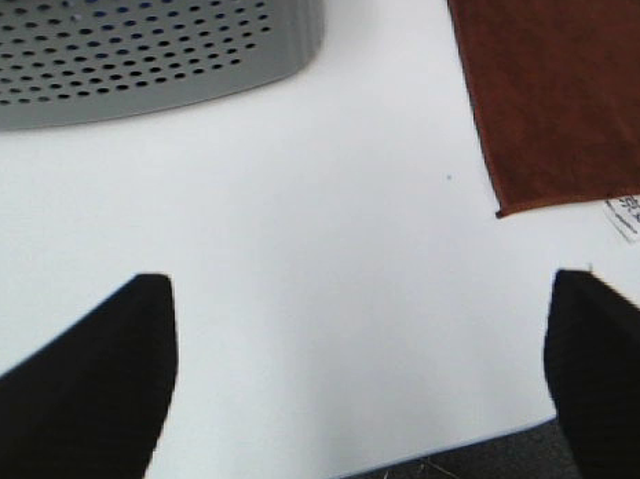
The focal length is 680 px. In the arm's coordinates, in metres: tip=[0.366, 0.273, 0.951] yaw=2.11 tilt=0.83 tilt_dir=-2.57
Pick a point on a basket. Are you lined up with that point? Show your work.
Basket: at (116, 48)
Where the gripper would land if lowered vertically: (365, 421)
Offset right in the image ≈ -0.120 m
Offset up in the image ≈ 0.162 m
Image right, in the arm's axes = (cos(yaw), sin(yaw)) = (cos(2.11), sin(2.11)) = (-0.513, 0.858)
Image up, in the arm's axes = (-sin(yaw), cos(yaw)) = (-0.858, -0.513)
Move = offset right · image right + offset up · image up = -0.120 · (-0.513, 0.858) + 0.162 · (-0.858, -0.513) = (-0.077, -0.186) m
Goal = tip + move = (0.366, 0.273) + (-0.077, -0.186) = (0.289, 0.087) m
Distance to move = √((-0.077)² + (-0.186)²) = 0.201 m
Lined up (within 0.02 m)? 0.201 ≥ 0.02, so no
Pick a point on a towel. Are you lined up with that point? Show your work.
Towel: at (624, 22)
Where the gripper would land if lowered vertically: (365, 421)
Offset right in the image ≈ 0.161 m
Offset up in the image ≈ 0.230 m
Image right, in the arm's axes = (cos(yaw), sin(yaw)) = (cos(2.11), sin(2.11)) = (-0.513, 0.858)
Image up, in the arm's axes = (-sin(yaw), cos(yaw)) = (-0.858, -0.513)
Move = offset right · image right + offset up · image up = 0.161 · (-0.513, 0.858) + 0.230 · (-0.858, -0.513) = (-0.280, 0.020) m
Goal = tip + move = (0.366, 0.273) + (-0.280, 0.020) = (0.086, 0.293) m
Distance to move = √((-0.280)² + 0.020²) = 0.281 m
Lined up (within 0.02 m)? 0.281 ≥ 0.02, so no
